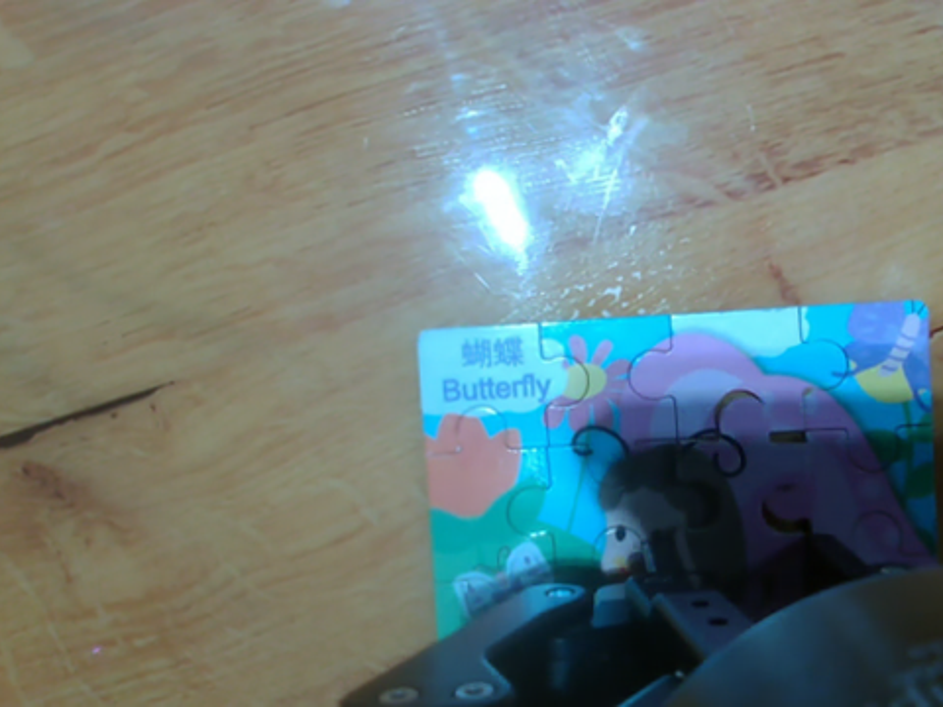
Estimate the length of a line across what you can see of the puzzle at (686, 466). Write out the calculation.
Real size ≈ 12.1 cm
Edges: (428, 483), (932, 451)
Size in the image = √((932 - 428)² + (483 - 451)²) = 505 px
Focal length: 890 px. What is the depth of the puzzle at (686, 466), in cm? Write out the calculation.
Distance = focal length · real size / size in the image = 890 · 12.1 / 505 = 21.3 cm
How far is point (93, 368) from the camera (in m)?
0.213
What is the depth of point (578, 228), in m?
0.212
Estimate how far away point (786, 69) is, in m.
0.210
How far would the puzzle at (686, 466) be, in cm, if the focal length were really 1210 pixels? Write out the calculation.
Distance = focal length · real size / size in the image = 1210 · 12.1 / 505 = 29.0 cm
